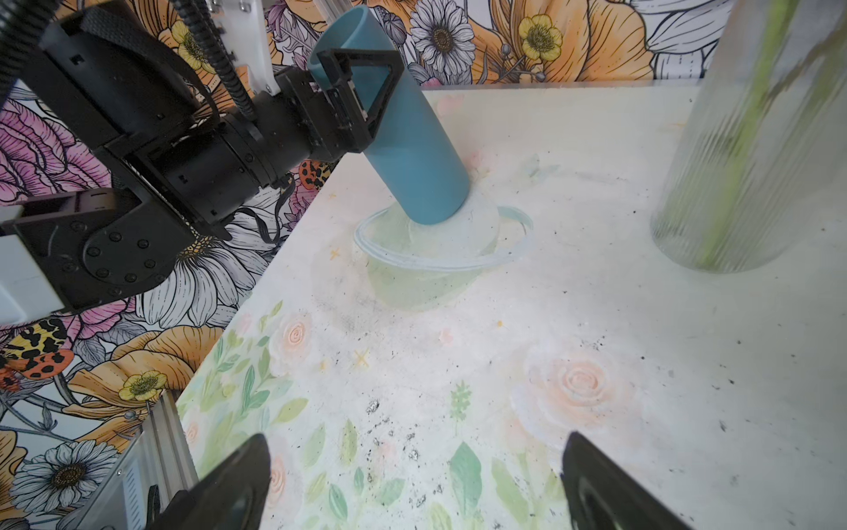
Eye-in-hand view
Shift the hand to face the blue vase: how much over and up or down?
Left 0.6 centimeters, up 5.2 centimeters.

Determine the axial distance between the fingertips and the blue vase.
~28.0 centimeters.

